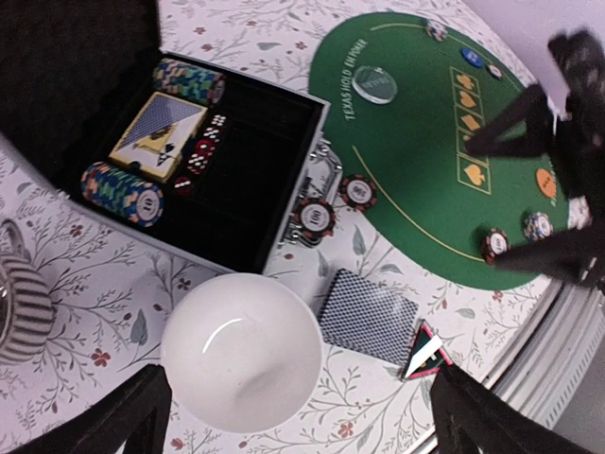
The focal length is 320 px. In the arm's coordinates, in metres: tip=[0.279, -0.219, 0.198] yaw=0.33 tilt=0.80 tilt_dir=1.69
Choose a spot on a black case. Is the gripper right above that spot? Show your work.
Black case: at (78, 61)
Where the gripper would land: (256, 350)
Gap right in the picture ≈ -0.170 m
Gap up in the picture ≈ 0.209 m
Picture right, in the arm's axes = (cos(yaw), sin(yaw)) = (cos(0.33), sin(0.33)) = (0.946, 0.324)
Picture up, in the arm's axes = (-sin(yaw), cos(yaw)) = (-0.324, 0.946)
Move = gap right × picture right + gap up × picture up = -0.170 × (0.946, 0.324) + 0.209 × (-0.324, 0.946) = (-0.229, 0.143) m
Target = tip + move = (0.279, -0.219) + (-0.229, 0.143) = (0.050, -0.076) m
Distance to move = √((-0.229)² + 0.143²) = 0.270 m
Lined up (within 0.02 m)? 0.270 ≥ 0.02, so no
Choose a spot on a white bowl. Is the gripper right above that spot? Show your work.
White bowl: at (242, 338)
Where the gripper would land: (256, 350)
Gap right in the picture ≈ -0.012 m
Gap up in the picture ≈ 0.011 m
Picture right, in the arm's axes = (cos(yaw), sin(yaw)) = (cos(0.33), sin(0.33)) = (0.946, 0.324)
Picture up, in the arm's axes = (-sin(yaw), cos(yaw)) = (-0.324, 0.946)
Move = gap right × picture right + gap up × picture up = -0.012 × (0.946, 0.324) + 0.011 × (-0.324, 0.946) = (-0.015, 0.007) m
Target = tip + move = (0.279, -0.219) + (-0.015, 0.007) = (0.264, -0.212) m
Distance to move = √((-0.015)² + 0.007²) = 0.017 m
Lined up (within 0.02 m)? 0.017 < 0.02, so yes
